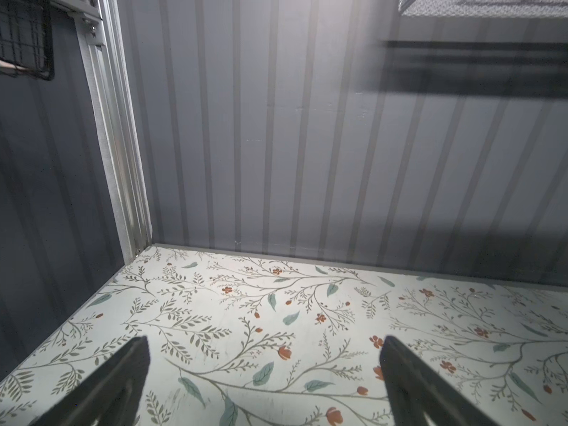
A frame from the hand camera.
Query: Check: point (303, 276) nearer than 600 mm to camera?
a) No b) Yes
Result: b)
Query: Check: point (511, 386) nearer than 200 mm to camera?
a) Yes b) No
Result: b)
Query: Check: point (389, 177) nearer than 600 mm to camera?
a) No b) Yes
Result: b)
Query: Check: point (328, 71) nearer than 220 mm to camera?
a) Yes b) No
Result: b)
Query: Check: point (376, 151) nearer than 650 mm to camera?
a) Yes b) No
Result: a)
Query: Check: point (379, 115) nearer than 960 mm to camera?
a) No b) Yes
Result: b)
